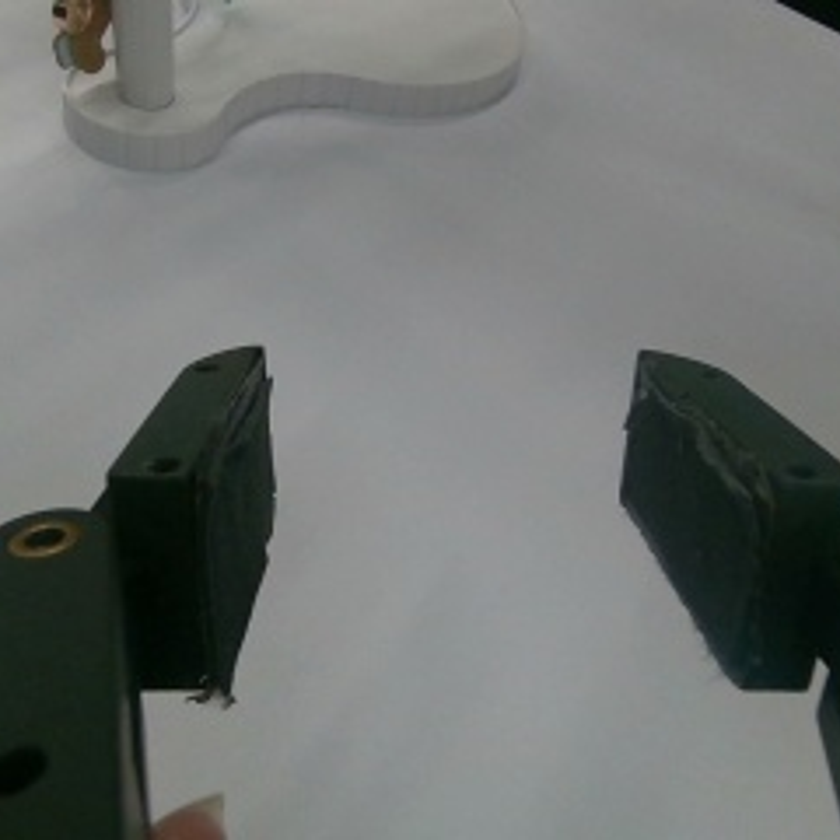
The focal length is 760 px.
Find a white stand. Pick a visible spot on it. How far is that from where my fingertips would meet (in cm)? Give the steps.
Where the fingertips would meet: pixel (436, 387), depth: about 10.8 cm
White stand: pixel (379, 57), depth: about 33.2 cm
Ahead = object depth - fingertip depth = 33.2 - 10.8 = 22.4 cm
Right of the fingertips: about -1.5 cm
Down from the fingertips: about -15.4 cm
Distance = sqrt(ahead^2 + right^2 + down^2) = sqrt(22.4^2 + (-1.5)^2 + (-15.4)^2) = 27.2 cm
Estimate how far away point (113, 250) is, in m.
0.250
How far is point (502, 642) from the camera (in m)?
0.200
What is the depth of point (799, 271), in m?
0.335
